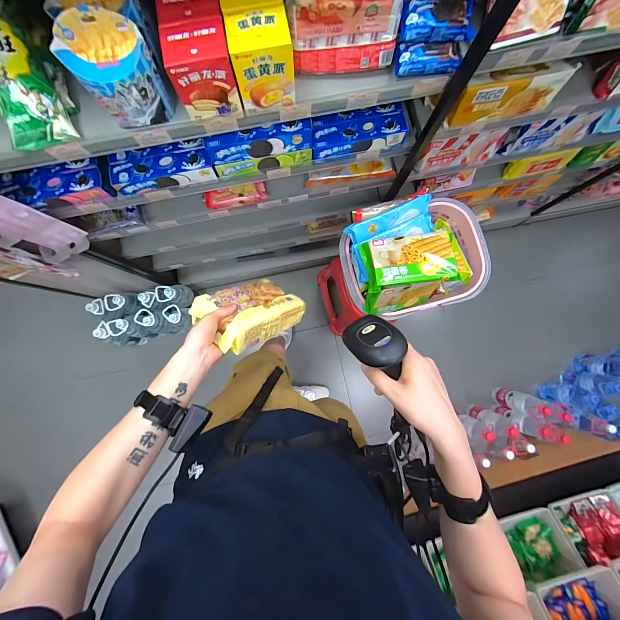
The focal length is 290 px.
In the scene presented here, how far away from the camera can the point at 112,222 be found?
2.522 feet

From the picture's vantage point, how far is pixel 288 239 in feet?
3.984

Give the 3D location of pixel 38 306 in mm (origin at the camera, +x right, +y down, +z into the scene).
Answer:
(-1509, -17, 1611)

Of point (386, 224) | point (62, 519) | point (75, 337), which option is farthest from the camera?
point (75, 337)

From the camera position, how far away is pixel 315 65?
0.478 m

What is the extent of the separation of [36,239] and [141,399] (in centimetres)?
54.6

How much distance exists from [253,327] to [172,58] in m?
0.416

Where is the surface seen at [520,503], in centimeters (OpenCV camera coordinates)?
(84.0, 77.2, 115.6)

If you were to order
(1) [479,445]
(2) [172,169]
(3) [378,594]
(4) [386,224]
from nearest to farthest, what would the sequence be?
(3) [378,594]
(2) [172,169]
(4) [386,224]
(1) [479,445]

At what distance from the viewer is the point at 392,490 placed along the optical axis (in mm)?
450

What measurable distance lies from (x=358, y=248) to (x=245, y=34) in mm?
455

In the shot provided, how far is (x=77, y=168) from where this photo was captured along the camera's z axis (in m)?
0.608

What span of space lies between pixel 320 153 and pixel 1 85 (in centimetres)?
52.4

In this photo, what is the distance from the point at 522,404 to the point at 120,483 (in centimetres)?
157.2

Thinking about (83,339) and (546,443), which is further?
(83,339)

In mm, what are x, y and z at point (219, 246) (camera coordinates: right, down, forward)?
(-374, -264, 1199)

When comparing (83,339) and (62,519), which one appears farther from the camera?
(83,339)

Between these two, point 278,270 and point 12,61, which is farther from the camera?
point 278,270

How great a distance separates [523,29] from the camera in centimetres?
45.6

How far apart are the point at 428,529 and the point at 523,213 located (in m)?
1.590

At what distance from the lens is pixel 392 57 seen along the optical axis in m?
0.481

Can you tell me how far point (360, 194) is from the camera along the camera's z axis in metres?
1.001

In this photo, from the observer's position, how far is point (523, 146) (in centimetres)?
80.4
